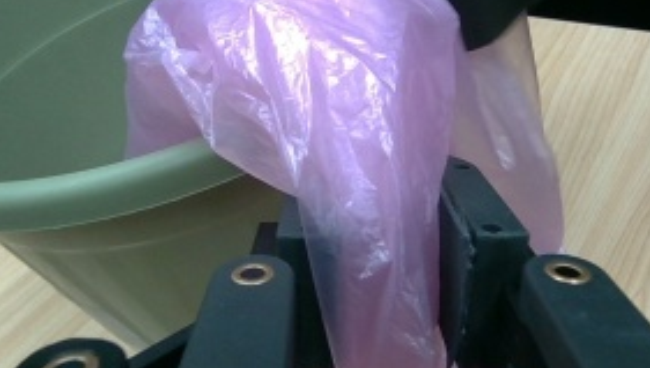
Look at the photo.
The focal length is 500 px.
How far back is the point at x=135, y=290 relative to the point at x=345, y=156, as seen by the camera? 2.7 in
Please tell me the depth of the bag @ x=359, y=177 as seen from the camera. 3.3 in
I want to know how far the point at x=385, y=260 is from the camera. 3.3 in
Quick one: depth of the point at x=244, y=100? 3.6 in
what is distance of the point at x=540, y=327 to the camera 2.6 in
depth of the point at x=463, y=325 3.2 in
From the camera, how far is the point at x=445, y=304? 3.4 in
